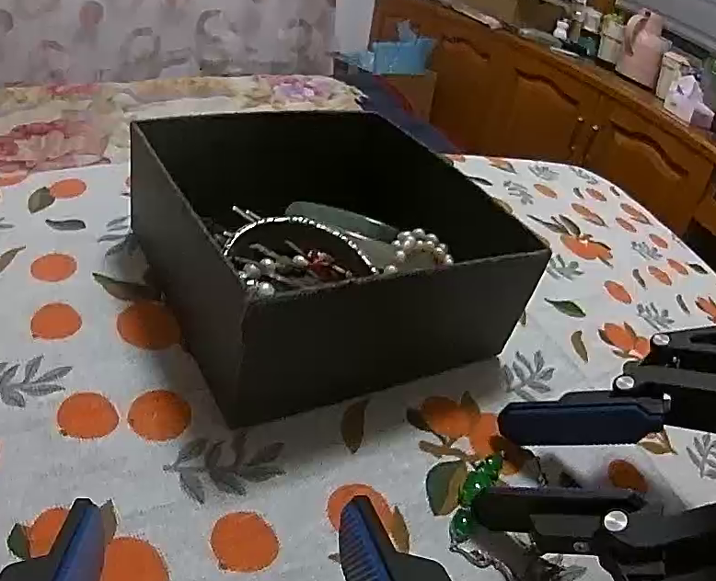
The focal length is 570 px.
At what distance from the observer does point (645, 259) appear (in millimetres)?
387

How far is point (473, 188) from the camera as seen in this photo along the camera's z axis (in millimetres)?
242

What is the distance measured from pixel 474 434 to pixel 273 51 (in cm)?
216.4

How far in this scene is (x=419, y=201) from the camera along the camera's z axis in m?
0.272

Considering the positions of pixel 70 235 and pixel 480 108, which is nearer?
pixel 70 235

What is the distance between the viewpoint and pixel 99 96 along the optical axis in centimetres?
115.4

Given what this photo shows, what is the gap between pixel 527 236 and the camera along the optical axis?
0.220 meters

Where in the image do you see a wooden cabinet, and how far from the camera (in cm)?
[547,93], 159.0 cm

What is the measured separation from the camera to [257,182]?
0.267 metres

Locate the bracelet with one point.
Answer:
[478,488]

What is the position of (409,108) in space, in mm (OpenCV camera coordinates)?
(152, -475, 1435)

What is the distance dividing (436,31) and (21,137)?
4.985ft

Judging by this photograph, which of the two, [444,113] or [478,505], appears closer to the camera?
[478,505]

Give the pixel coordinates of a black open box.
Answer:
(372, 332)

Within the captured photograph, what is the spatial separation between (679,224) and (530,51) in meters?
0.695

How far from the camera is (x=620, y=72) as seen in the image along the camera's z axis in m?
1.600

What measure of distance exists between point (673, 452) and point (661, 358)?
0.071 metres

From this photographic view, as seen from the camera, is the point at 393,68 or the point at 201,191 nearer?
the point at 201,191

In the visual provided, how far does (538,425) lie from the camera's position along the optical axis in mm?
192

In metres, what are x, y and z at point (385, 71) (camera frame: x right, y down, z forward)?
(0.125, -0.771, 1.898)
